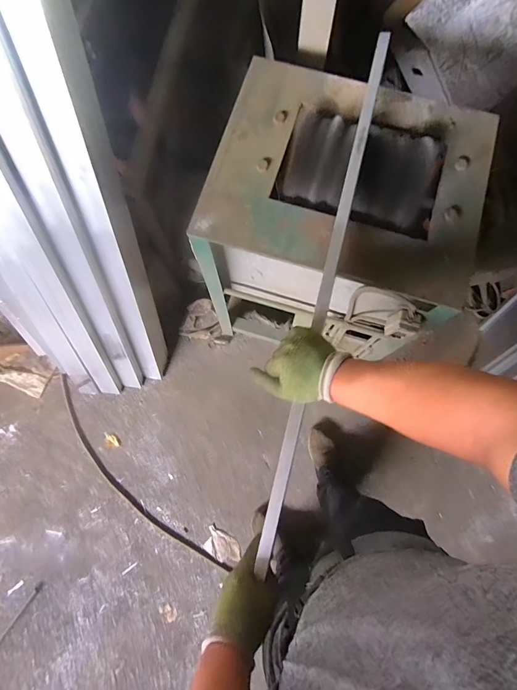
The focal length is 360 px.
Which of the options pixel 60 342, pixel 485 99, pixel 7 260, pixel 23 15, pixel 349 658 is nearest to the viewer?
pixel 349 658

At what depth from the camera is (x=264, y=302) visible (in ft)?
3.50

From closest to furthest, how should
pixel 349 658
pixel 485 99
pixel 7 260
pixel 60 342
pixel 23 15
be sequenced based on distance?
pixel 349 658
pixel 23 15
pixel 7 260
pixel 60 342
pixel 485 99

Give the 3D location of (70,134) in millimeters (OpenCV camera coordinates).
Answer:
(-366, -408, 695)

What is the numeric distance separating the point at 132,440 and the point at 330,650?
114.1cm

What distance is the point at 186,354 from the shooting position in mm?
1428

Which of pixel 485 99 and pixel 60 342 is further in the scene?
pixel 485 99

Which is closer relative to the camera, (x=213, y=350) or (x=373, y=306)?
(x=373, y=306)

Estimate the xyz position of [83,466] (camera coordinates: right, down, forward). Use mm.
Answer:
(-645, 450, 1321)

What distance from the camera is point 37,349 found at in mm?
1245

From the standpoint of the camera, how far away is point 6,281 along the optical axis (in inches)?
36.93

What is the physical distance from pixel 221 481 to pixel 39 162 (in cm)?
110.7

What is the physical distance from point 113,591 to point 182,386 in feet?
2.43

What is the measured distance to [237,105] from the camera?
2.704ft

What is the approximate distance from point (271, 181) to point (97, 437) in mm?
1100

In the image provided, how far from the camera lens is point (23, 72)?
0.61 m

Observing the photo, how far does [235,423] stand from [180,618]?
68.2cm

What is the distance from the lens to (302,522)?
1.27 m

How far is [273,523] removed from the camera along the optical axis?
22.47 inches

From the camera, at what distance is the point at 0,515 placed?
1269 millimetres

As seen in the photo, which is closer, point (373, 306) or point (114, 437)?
point (373, 306)

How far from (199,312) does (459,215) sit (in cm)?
92.6

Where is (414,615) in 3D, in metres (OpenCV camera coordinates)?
(0.120, 0.209, 0.277)
